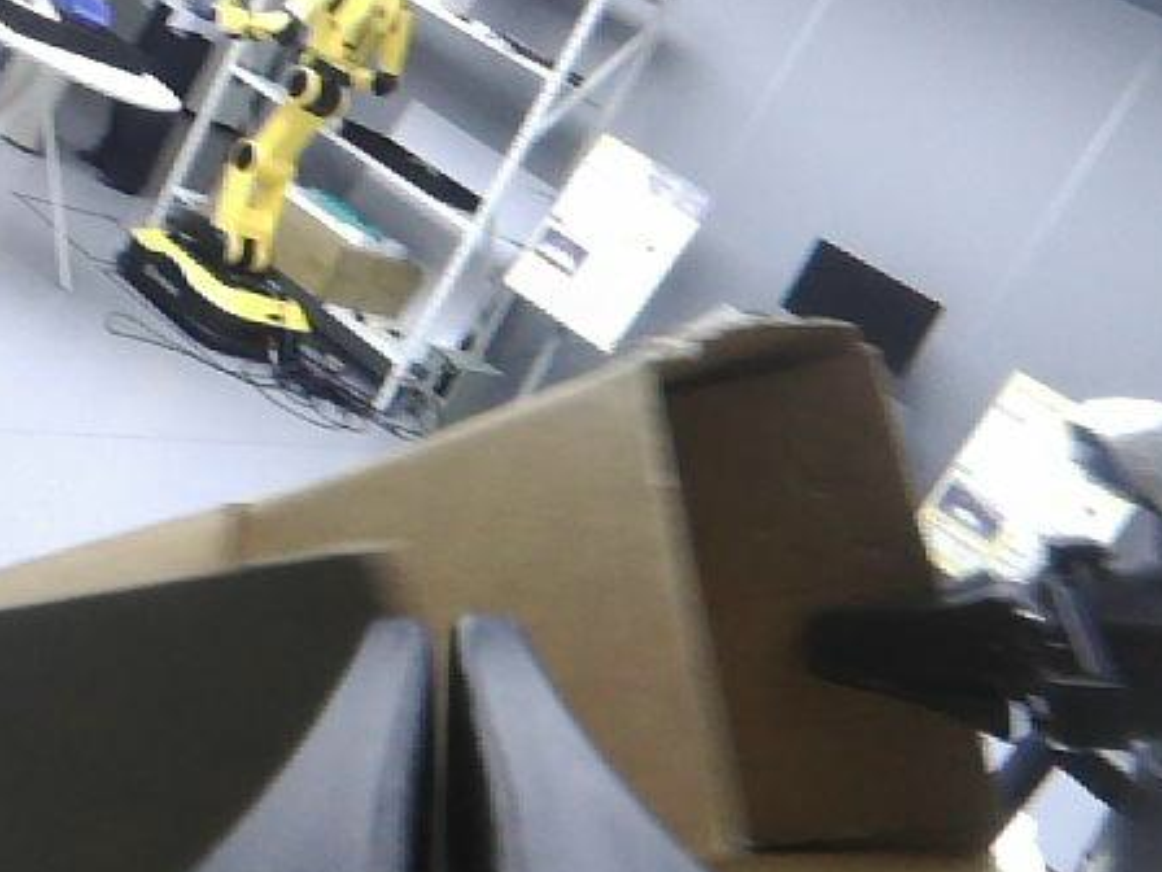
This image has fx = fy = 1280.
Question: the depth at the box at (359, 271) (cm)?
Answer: 495.7 cm.

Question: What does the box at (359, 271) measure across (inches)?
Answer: 13.0 in.

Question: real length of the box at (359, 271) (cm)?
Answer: 59.5 cm.

